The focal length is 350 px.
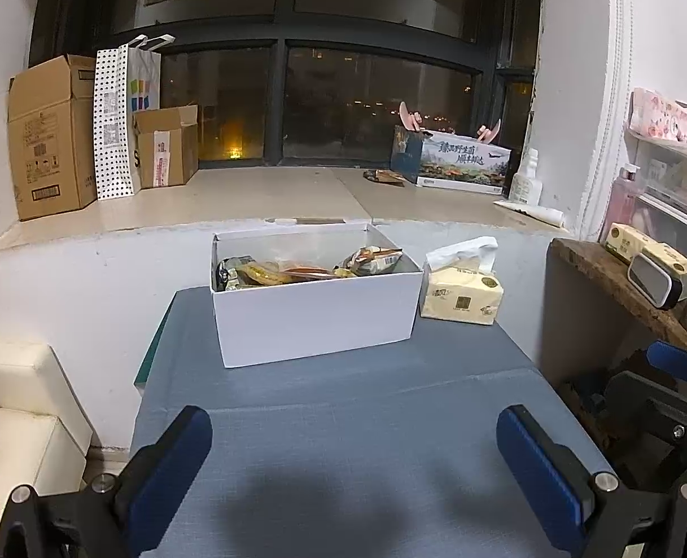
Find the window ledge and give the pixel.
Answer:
[250,199]

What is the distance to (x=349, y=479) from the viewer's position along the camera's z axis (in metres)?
0.307

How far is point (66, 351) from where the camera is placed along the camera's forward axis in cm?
61.1

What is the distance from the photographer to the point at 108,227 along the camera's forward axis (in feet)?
1.809

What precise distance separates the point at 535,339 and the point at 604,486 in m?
0.979

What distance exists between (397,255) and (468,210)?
0.349 metres

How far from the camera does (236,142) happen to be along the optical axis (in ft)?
3.329

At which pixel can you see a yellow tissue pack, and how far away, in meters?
(462, 298), 0.550 meters

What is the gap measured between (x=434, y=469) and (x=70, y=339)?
0.779 m

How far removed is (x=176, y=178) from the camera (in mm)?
801

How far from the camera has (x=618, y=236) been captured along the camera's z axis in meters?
0.659

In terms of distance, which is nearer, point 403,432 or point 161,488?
point 161,488

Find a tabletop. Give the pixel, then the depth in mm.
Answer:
(363, 425), 373 mm

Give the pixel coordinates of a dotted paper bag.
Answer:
[115,123]

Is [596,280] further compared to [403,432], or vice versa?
[596,280]

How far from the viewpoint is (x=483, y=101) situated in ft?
3.429

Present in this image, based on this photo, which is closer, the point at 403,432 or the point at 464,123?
the point at 403,432

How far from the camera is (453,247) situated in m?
0.548

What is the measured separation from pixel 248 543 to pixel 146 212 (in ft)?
2.042

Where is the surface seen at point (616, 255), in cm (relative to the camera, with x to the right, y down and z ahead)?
(67.8, -7.5, 66.8)

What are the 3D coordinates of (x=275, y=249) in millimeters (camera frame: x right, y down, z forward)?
(-119, -52, 596)

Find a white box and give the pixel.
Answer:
[315,317]
